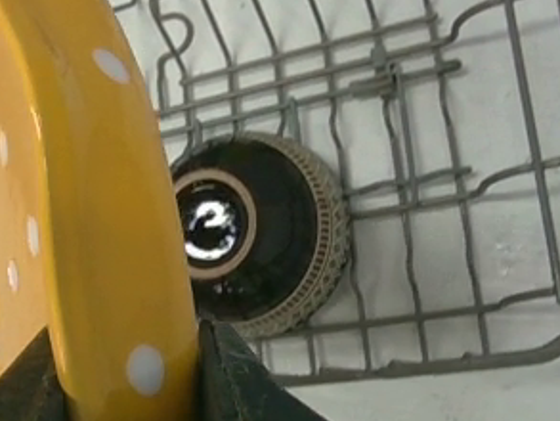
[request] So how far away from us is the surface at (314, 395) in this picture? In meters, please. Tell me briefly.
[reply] Approximately 0.452 meters.
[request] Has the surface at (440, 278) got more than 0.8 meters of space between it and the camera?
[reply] nope
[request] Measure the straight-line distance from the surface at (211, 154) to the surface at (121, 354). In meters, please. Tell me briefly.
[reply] Looks like 0.321 meters.
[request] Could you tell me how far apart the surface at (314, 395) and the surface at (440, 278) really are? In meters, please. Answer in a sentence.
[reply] The distance is about 0.091 meters.
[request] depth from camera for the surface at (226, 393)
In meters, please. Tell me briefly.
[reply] Estimated at 0.104 meters.
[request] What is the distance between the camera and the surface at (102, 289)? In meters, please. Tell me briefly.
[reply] About 0.111 meters.
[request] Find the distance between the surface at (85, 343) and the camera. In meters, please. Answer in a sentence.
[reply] I'd estimate 0.108 meters.
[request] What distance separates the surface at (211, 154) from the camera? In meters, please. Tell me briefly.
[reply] Looks like 0.428 meters.
